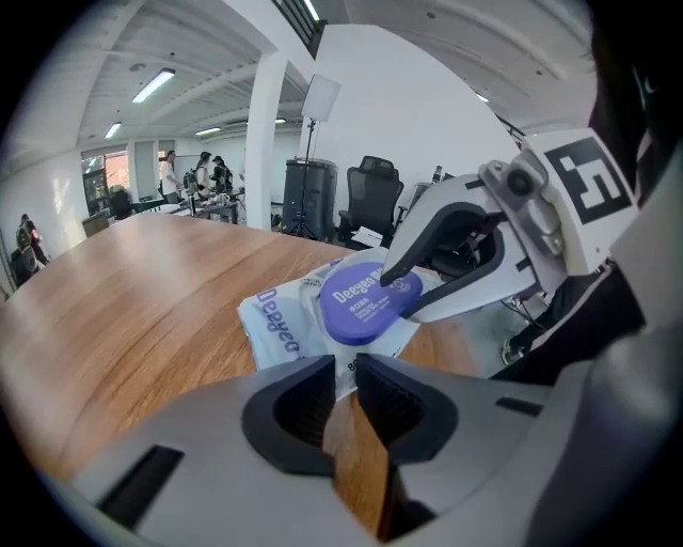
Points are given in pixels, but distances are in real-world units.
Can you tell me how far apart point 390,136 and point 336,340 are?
8.718ft

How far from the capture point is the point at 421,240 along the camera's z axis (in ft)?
0.351

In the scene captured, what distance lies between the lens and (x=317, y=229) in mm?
1948

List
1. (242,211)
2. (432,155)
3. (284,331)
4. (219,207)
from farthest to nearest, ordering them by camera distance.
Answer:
(242,211) → (432,155) → (219,207) → (284,331)

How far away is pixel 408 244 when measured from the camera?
10.9 cm

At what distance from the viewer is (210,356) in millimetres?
93

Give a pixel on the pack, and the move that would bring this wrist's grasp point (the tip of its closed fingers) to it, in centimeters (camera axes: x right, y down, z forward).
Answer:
(281,327), offset (-5.5, -1.3, 0.4)

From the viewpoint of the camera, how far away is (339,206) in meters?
2.343

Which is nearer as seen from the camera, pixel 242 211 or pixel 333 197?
pixel 333 197

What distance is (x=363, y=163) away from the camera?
132.6 centimetres

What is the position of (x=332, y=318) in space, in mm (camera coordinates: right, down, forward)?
(-9, 35, 122)

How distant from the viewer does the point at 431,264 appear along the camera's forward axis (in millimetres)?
1258

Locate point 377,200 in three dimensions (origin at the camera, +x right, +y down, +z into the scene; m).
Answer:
(0.335, -0.740, 1.512)

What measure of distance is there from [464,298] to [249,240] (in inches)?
12.18

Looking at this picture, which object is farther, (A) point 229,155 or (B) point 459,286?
(A) point 229,155

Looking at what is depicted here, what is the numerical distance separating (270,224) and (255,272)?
2182mm

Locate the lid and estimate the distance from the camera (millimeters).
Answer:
(358, 306), 121 millimeters

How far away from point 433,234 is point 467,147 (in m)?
2.987

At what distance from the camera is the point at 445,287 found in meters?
0.093
